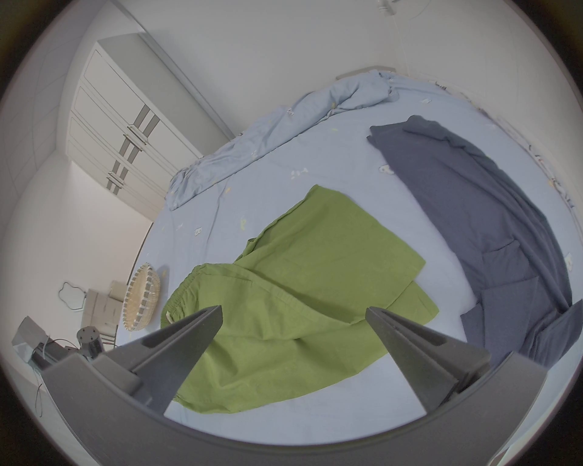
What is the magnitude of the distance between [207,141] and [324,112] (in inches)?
44.76

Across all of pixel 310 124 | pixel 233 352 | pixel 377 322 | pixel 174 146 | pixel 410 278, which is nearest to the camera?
pixel 377 322

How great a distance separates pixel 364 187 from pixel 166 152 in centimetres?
153.5

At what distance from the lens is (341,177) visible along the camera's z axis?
1.068 ft

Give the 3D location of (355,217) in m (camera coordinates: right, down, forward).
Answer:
(0.111, -0.028, 0.259)

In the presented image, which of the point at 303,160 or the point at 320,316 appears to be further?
the point at 303,160

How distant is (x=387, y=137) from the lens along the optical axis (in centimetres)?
31.1

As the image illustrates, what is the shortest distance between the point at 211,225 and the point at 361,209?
0.442 m

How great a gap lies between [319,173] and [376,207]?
17.0 cm

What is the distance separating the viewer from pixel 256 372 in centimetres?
19.0

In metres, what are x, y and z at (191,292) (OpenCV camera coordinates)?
(-0.231, 0.137, 0.315)

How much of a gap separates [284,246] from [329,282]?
0.366 feet

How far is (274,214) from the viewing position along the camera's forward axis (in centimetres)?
36.2

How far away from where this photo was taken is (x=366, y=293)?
0.607ft

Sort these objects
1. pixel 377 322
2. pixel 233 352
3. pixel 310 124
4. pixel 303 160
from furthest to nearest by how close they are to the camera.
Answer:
pixel 310 124
pixel 303 160
pixel 233 352
pixel 377 322

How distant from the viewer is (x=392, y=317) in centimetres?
7.0

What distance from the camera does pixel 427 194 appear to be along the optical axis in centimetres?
20.7

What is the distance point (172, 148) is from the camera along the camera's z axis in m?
1.003

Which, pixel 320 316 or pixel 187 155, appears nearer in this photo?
pixel 320 316

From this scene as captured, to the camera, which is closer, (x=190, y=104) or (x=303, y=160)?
(x=303, y=160)

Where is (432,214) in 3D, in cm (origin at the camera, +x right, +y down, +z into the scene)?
(21.9, -2.9, 19.2)

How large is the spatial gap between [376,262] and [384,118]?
46.2 cm

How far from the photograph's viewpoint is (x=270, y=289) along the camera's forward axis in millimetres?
248
